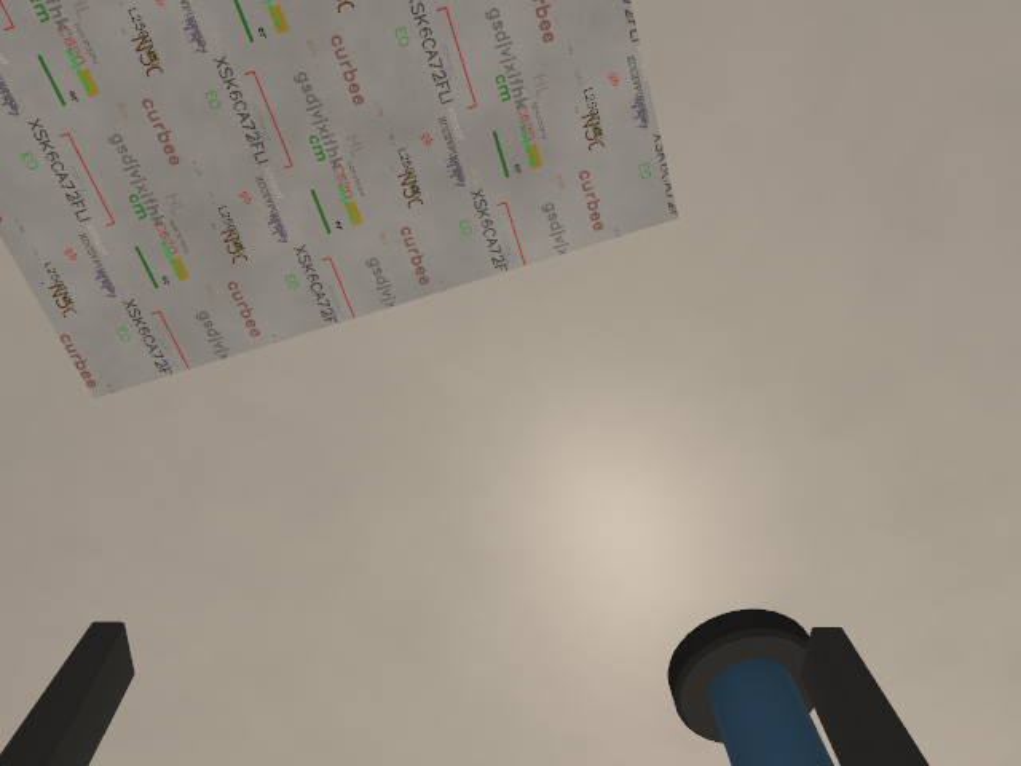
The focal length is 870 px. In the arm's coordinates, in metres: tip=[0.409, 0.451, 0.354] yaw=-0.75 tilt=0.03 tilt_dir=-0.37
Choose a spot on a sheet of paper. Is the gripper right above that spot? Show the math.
Sheet of paper: pixel (305, 161)
Going straight down, the gripper lands at: (462, 190)
Offset right in the picture ≈ -0.070 m
Offset up in the picture ≈ 0.011 m
Picture right, in the arm's axes = (cos(yaw), sin(yaw)) = (cos(-0.75), sin(-0.75)) = (0.732, -0.682)
Picture up, in the arm's axes = (-sin(yaw), cos(yaw)) = (0.682, 0.732)
Move = offset right × picture right + offset up × picture up = -0.070 × (0.732, -0.682) + 0.011 × (0.682, 0.732) = (-0.044, 0.056) m
Goal = tip + move = (0.409, 0.451) + (-0.044, 0.056) = (0.365, 0.507) m
Distance to move = √((-0.044)² + 0.056²) = 0.071 m
Lined up (within 0.02 m)? 0.071 ≥ 0.02, so no
